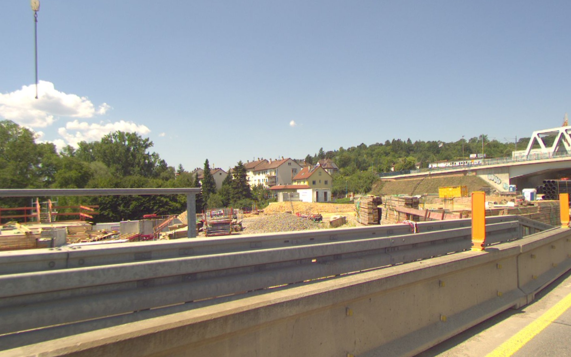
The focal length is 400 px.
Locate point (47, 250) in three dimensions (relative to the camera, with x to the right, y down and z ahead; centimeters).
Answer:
(-976, 284, 1609)

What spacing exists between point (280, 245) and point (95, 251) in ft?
35.7

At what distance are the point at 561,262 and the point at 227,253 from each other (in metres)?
18.9

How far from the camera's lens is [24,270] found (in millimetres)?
15594

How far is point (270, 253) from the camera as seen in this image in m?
24.2

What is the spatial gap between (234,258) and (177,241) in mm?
3668

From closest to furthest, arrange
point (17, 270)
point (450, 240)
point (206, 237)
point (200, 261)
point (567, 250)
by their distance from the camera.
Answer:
point (450, 240), point (567, 250), point (17, 270), point (200, 261), point (206, 237)

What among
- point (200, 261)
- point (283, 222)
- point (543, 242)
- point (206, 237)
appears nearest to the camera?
point (543, 242)

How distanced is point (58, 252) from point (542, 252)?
56.1 ft

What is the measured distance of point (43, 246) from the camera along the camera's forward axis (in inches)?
629

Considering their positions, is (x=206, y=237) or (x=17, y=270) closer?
(x=17, y=270)

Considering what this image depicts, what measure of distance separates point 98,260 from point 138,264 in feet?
15.7

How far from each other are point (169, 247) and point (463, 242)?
66.9 feet

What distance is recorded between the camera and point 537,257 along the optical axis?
247 inches

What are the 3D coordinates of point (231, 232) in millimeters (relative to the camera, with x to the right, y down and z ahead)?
(-3473, 3297, 25442)

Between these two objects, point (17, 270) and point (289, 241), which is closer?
point (17, 270)

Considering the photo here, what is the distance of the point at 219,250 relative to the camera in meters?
24.0

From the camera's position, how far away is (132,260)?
2250 cm

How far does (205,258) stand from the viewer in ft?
76.4

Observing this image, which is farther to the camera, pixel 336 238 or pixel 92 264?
pixel 336 238

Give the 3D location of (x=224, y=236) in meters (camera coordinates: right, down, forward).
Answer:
(-3.87, 3.55, 25.04)

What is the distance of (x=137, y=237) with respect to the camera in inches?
1313

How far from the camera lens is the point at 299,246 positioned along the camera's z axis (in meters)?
24.8
